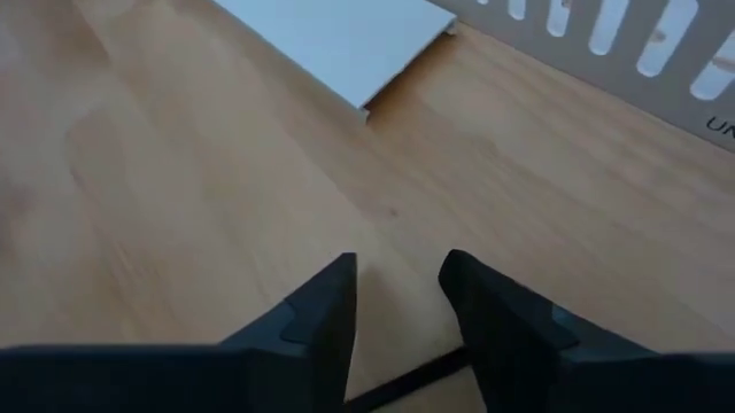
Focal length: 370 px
Euclidean the table near (173, 172)–the spot at (12, 196)	72 mm
the spot at (566, 204) depth	112 mm
viewer distance to the spot at (354, 169)	129 mm
